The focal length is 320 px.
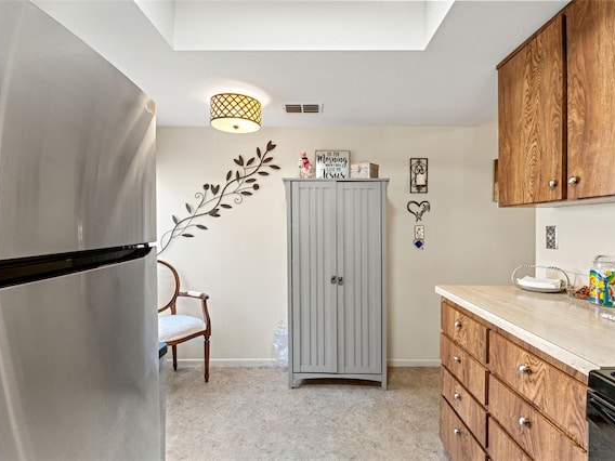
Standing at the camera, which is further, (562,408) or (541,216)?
(541,216)

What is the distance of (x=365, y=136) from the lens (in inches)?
122

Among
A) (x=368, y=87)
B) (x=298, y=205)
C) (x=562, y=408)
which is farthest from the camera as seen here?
(x=298, y=205)

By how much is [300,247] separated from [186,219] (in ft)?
4.05

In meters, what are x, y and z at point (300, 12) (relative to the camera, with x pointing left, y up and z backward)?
(0.04, 1.15, -1.71)

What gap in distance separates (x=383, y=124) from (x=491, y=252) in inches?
63.7

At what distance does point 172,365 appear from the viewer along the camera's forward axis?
121 inches

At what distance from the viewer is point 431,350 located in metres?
3.12

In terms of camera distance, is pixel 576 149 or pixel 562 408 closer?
pixel 562 408

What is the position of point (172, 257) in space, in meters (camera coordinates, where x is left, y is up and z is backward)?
(1.30, -0.26, -3.16)

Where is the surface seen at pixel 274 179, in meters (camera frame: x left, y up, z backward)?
(0.31, 0.49, -3.12)

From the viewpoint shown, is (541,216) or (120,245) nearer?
(120,245)

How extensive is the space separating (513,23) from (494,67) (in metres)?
0.44

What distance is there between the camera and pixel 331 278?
2.67 meters

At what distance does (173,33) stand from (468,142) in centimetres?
262

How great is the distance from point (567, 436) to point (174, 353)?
287cm

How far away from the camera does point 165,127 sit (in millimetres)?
3151

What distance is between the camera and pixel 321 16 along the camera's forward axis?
5.62 feet

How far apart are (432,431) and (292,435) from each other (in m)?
0.92

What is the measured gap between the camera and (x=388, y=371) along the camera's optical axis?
2.98 meters

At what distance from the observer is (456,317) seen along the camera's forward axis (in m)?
1.70

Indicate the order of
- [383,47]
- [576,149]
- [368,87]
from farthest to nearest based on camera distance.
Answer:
[368,87], [383,47], [576,149]

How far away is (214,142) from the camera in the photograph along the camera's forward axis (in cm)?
315
